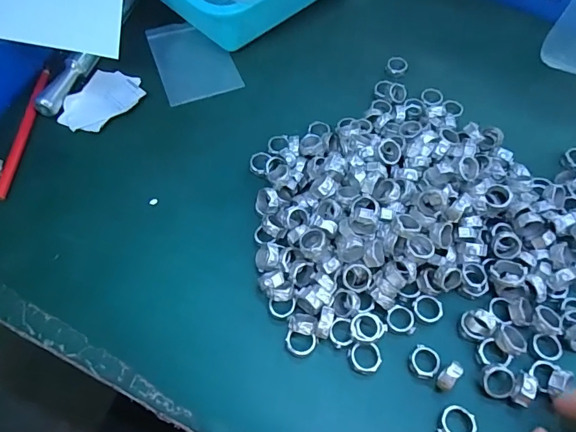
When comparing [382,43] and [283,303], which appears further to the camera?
[382,43]

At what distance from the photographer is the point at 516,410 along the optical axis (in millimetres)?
296

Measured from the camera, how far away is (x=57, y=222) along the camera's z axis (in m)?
0.371

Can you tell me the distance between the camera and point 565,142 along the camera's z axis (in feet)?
1.353

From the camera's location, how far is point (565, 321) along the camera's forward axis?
321mm

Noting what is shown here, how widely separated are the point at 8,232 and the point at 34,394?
0.803 metres

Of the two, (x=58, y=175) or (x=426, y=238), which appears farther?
(x=58, y=175)

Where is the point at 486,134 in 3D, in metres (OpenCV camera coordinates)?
(0.185, -0.076, 0.397)

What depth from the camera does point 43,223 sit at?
372mm

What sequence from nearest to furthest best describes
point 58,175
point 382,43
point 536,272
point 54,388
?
point 536,272, point 58,175, point 382,43, point 54,388

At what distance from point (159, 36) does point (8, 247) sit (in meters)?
0.272

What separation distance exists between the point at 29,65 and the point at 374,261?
1.274 ft

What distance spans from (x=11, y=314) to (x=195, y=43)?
1.069ft

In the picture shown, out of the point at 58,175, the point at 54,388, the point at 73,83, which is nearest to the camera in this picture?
the point at 58,175

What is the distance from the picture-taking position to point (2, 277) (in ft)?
1.160

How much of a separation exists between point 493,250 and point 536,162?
12.5 cm

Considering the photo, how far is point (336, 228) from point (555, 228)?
0.176 metres

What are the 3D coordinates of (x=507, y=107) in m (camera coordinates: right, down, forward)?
(0.222, -0.109, 0.433)

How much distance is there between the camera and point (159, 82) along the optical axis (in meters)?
0.447

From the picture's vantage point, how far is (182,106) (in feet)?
1.412

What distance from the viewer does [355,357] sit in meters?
0.311

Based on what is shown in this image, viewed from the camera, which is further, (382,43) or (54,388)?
(54,388)

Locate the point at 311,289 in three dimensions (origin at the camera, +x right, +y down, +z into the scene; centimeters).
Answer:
(1.8, 5.6, 32.3)
